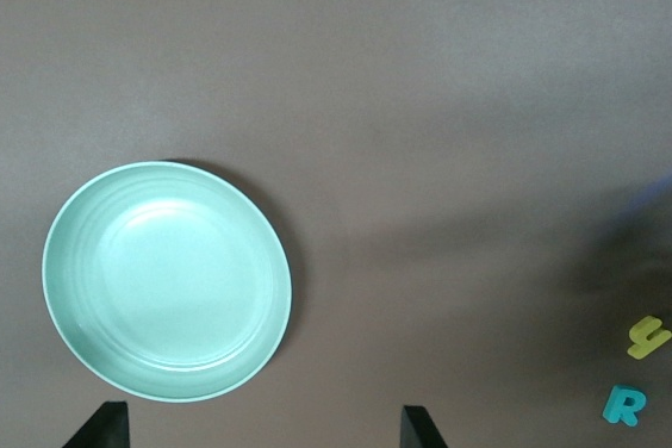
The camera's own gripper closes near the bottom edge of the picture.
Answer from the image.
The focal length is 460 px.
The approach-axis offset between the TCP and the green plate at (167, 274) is 22.2cm.
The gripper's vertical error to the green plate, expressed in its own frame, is 2.5cm up.
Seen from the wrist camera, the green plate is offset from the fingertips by 9.5cm left.
